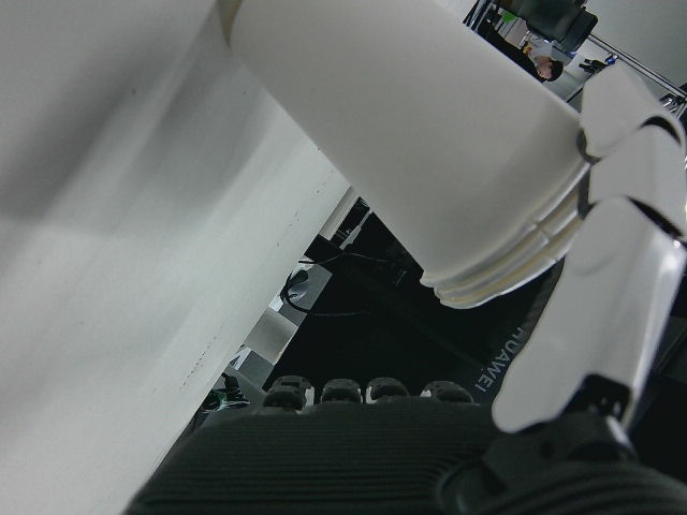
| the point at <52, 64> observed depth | 112 mm |
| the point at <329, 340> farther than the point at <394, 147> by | 619 mm |
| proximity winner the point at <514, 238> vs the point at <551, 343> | the point at <551, 343> |
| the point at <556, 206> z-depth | 121 mm |
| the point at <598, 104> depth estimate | 105 mm |
